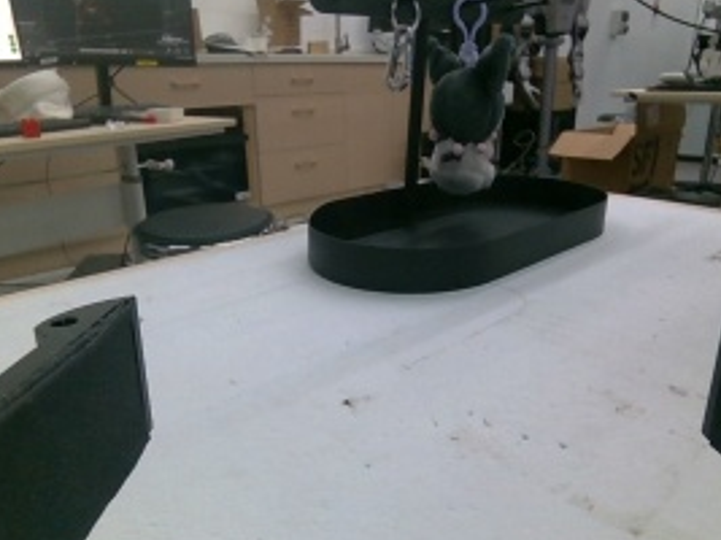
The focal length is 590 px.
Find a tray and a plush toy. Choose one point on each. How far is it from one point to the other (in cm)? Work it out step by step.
Tray: pixel (419, 252), depth ≈ 36.4 cm
Plush toy: pixel (468, 106), depth ≈ 47.7 cm
Difference across the image ≈ 13.6 cm
Depth difference = 47.7 − 36.4 = 11.3 cm
Straight-line distance = √(difference across the image² + depth difference²) = √(13.6² + 11.3²) = 17.7 cm
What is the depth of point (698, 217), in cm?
55.4
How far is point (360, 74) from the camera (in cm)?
316.5
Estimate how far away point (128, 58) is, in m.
1.78
